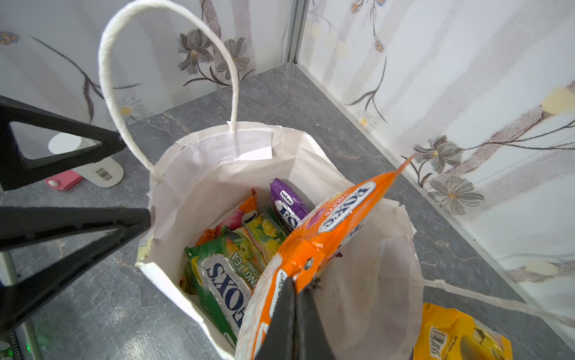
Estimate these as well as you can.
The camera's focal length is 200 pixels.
Question: To put the puffy yellow-orange packet at (x=454, y=336) on the opposite side of the orange packet at (x=324, y=231) in the camera's view, should it be moved right or left?
a. left b. right
Answer: a

Question: If the puffy yellow-orange packet at (x=454, y=336) tows the orange packet at (x=324, y=231) behind it, which way is the pair heading in the image, right or left?
a. right b. left
Answer: a

